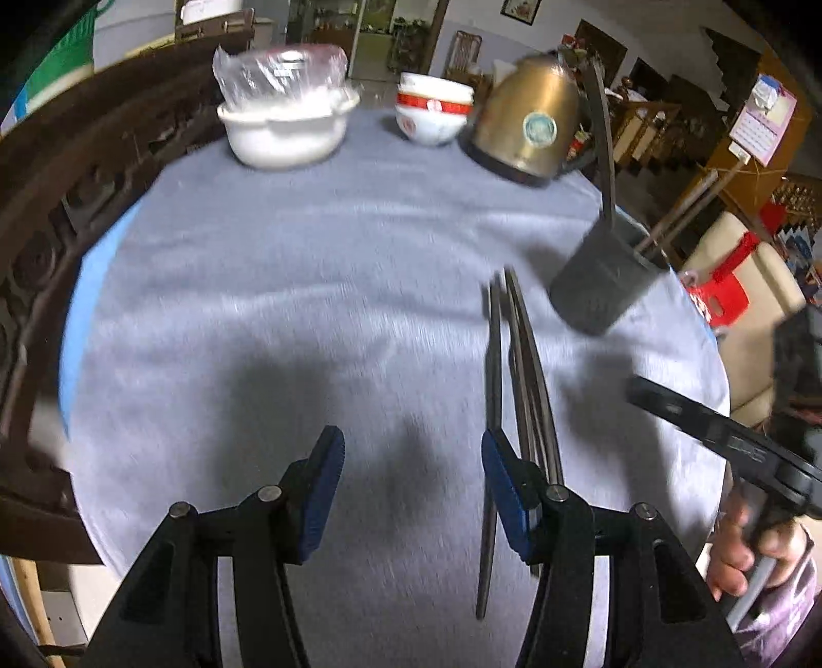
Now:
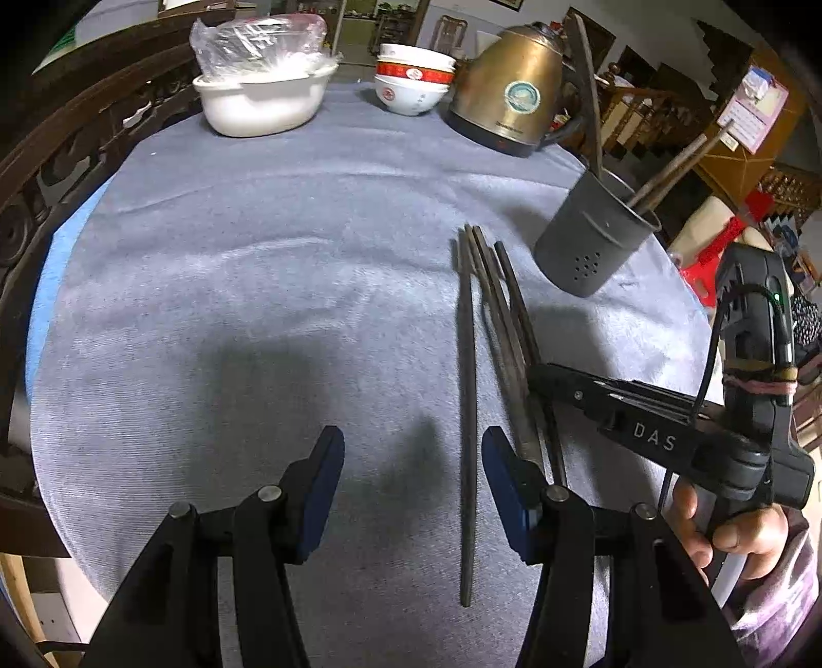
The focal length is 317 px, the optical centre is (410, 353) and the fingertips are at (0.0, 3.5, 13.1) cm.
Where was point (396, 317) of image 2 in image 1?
[422, 365]
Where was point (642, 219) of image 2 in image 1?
[652, 265]
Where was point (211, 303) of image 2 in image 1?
[250, 348]
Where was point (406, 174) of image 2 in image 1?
[428, 213]
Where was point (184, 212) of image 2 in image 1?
[215, 250]
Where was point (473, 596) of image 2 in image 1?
[489, 609]
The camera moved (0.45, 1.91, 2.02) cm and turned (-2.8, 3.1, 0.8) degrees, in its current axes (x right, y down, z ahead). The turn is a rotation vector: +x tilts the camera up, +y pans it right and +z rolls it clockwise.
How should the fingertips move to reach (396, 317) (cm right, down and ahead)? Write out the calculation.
Match in image 1: (422, 365)
Lens distortion: small
With the camera's turn undone = (422, 365) rotated by (2.8, -3.1, -0.8) degrees = (405, 349)
Parallax in y = 349 − 317 = 32 px
Pixels from centre = 349 − 353 = -4 px
Depth = (focal length × move down − pixels from centre × move ahead) / parallax = (317 × 1.91 − (-4) × 2.02) / 32 = (605.47 − (-8.08)) / 32 = 613.55 / 32 = 19.2 cm
Right of the camera = (x − centre x) × depth / focal length = (396 − 410) × 19.2 / 317 = -0.8 cm
Down from the camera = (y − centre y) × depth / focal length = (317 − 353) × 19.2 / 317 = -2.2 cm
From the fingertips = (right, down, depth) − fingertips = (-0.8, -2.2, 19.2) − (0.0, 3.5, 13.1) = (-0.8, -5.7, 6.1) cm
If I closed now, would that point be between the fingertips? no
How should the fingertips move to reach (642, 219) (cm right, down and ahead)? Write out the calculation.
Match in image 1: (652, 265)
Lens distortion: too large to triangulate
Estimated depth ≈ 16.7 cm
Right of the camera ≈ 16.7 cm
Down from the camera ≈ -9.6 cm
From the fingertips = (right, down, depth) − fingertips = (16.7, -9.6, 16.7) − (0.0, 3.5, 13.1) = (16.7, -13.1, 3.6) cm
If I closed now, would that point be between the fingertips? no
